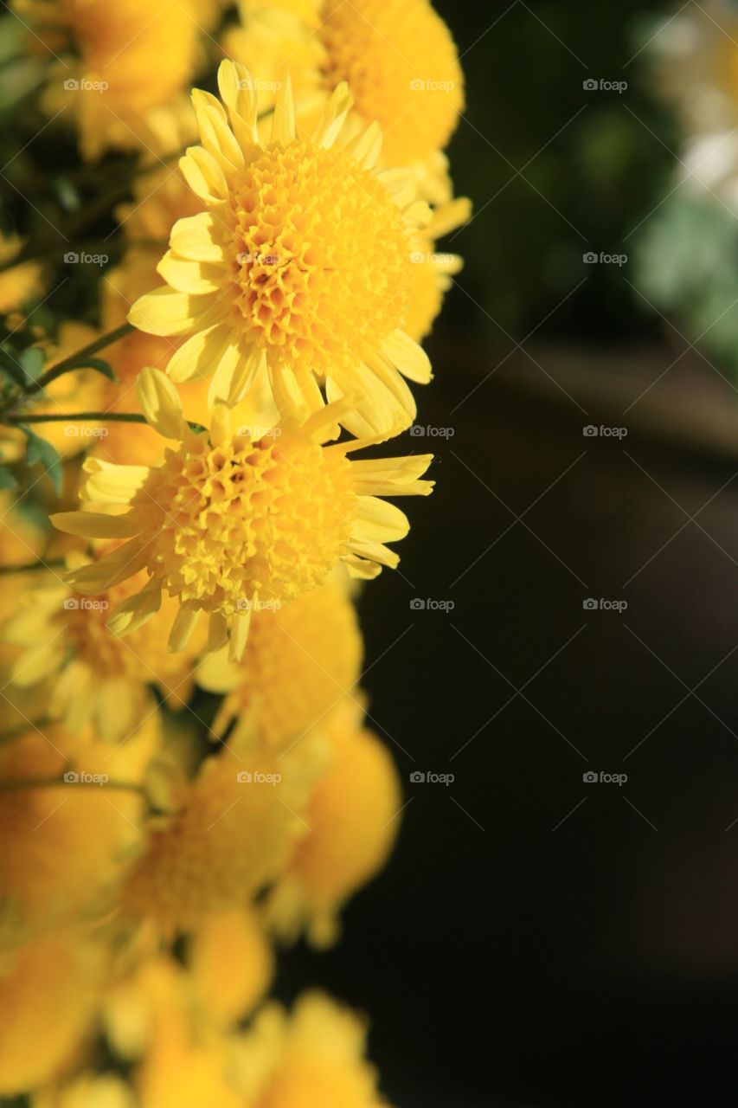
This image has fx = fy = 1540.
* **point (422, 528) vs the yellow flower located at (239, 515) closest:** the yellow flower located at (239, 515)
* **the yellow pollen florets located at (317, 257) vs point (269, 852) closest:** the yellow pollen florets located at (317, 257)
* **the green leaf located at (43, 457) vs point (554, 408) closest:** the green leaf located at (43, 457)
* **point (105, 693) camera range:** 17.5 cm
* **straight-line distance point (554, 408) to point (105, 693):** 6.5 cm
